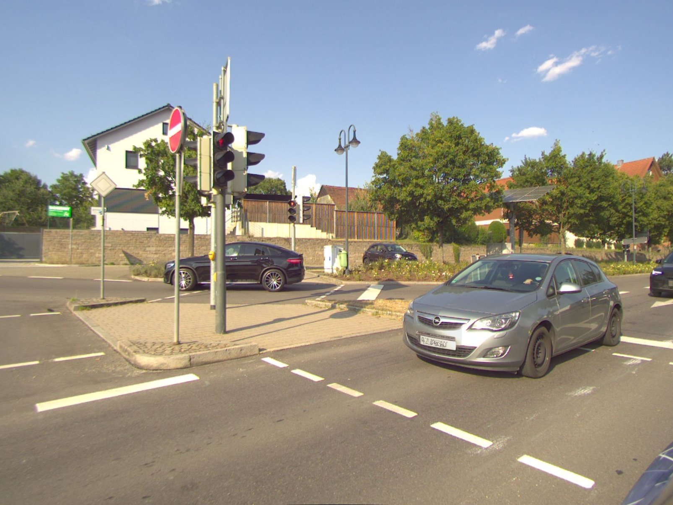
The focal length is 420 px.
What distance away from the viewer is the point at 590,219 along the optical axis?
26.7 m

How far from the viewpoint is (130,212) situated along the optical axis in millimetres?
32298

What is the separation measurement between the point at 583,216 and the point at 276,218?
2250 cm

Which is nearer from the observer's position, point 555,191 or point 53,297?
point 53,297

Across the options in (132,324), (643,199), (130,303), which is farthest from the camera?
(643,199)

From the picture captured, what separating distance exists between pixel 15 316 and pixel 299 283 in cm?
917

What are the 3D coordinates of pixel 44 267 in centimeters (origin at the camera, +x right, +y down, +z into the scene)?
(-1543, 74, 2211)

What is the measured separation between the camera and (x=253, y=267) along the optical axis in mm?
13450

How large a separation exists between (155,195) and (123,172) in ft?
50.6

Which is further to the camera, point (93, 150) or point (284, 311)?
point (93, 150)

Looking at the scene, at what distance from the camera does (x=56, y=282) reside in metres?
15.2

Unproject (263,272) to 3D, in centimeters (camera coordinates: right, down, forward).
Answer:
(-235, 63, 1348)

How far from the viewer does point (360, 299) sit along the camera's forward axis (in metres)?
10.5

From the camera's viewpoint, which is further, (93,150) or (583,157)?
(93,150)

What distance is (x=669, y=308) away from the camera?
1084cm

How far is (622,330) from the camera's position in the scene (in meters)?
7.79

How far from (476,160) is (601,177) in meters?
9.73

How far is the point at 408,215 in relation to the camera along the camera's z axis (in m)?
23.0

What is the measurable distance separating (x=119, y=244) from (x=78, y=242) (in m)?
2.33

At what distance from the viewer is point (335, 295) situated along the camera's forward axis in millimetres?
12560

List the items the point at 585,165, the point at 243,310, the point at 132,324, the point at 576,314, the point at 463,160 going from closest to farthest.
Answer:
the point at 576,314 → the point at 132,324 → the point at 243,310 → the point at 463,160 → the point at 585,165

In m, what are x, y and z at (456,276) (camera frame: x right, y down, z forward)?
(1.83, 0.35, 6.37)

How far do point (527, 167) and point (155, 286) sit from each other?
23913 millimetres
